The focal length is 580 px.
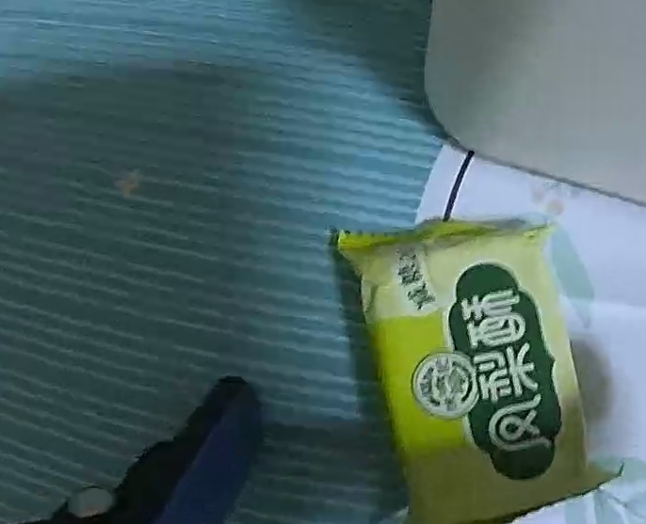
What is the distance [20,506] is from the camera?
12.1cm

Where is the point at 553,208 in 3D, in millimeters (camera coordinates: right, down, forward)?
(58, -14, 138)

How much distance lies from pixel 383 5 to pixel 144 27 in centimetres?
7.2

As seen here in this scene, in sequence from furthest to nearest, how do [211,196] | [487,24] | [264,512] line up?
[211,196], [264,512], [487,24]

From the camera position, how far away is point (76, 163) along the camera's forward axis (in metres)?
0.14

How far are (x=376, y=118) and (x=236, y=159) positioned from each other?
3.7 centimetres

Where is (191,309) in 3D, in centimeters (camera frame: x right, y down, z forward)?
(-3.1, 1.1, 13.4)

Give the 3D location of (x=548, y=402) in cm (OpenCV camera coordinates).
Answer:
(4.4, 2.9, 10.8)

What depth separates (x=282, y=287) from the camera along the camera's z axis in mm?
135

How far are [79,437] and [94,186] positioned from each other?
6.2 cm

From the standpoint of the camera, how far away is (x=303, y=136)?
14.5cm

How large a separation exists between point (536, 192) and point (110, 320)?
0.11 meters

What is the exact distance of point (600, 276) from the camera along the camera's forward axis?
133mm

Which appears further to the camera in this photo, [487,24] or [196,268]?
[196,268]

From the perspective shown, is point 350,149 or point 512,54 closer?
point 512,54

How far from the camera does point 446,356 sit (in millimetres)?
112

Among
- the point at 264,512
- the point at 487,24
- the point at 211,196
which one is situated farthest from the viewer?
the point at 211,196

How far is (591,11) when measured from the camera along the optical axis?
0.07 m

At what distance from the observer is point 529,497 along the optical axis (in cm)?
10.3

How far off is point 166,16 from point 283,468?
128mm

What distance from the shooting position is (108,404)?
12.8 cm

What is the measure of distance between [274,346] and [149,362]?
0.03 metres

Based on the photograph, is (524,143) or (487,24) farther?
(524,143)
